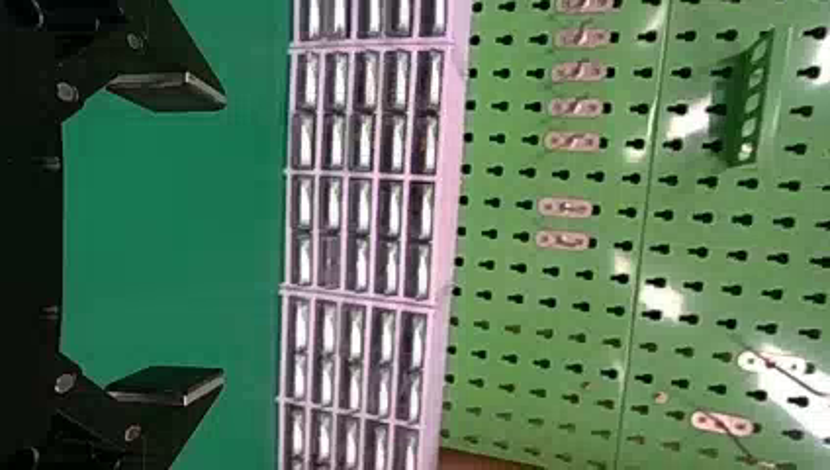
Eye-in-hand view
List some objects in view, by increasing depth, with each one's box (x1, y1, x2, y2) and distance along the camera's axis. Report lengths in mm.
1. green pegboard: [65, 0, 290, 470]; 431 mm
2. pink storage rack: [276, 0, 470, 470]; 537 mm
3. green pegboard: [444, 0, 830, 470]; 621 mm

